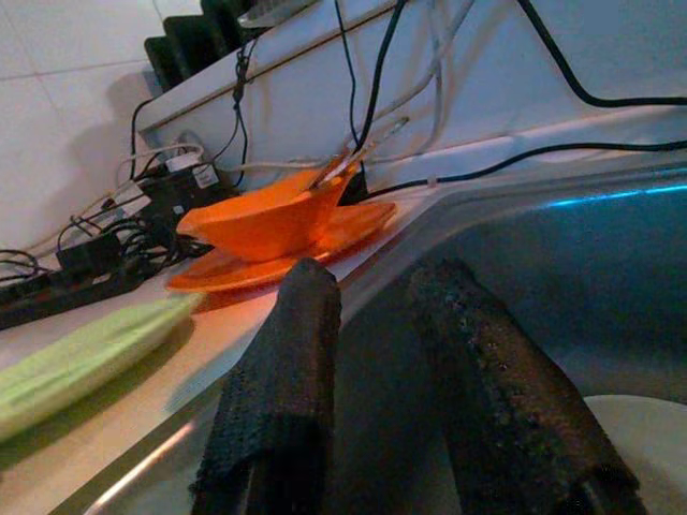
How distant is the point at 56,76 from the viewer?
2.412ft

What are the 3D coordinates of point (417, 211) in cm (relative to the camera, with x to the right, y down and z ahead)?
(7.4, -4.3, 42.9)

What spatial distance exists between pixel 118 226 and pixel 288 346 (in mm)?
618

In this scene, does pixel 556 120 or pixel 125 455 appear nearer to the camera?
pixel 125 455

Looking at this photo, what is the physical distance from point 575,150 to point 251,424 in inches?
16.71

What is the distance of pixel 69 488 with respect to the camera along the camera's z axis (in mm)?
195

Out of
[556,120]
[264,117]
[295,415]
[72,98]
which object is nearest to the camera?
[295,415]

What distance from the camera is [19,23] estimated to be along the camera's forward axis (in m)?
0.706

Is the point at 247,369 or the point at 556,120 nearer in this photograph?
the point at 247,369

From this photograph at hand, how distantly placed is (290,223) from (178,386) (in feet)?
0.547

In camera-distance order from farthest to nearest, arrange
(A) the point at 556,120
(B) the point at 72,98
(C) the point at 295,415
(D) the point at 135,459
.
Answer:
1. (B) the point at 72,98
2. (A) the point at 556,120
3. (D) the point at 135,459
4. (C) the point at 295,415

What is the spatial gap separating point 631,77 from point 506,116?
109mm

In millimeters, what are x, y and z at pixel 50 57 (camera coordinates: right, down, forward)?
(-504, -341, 731)

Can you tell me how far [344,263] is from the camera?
36.0 cm

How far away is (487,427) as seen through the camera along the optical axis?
0.061m

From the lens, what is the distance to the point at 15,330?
539 millimetres

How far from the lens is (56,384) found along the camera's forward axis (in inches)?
9.65

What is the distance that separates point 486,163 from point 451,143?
51 mm

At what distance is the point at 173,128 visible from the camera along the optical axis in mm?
779

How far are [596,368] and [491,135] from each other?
0.248 meters

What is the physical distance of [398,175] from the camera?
0.525 meters

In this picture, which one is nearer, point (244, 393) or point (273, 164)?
point (244, 393)

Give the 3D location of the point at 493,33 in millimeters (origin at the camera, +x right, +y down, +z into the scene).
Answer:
(142, -209, 401)
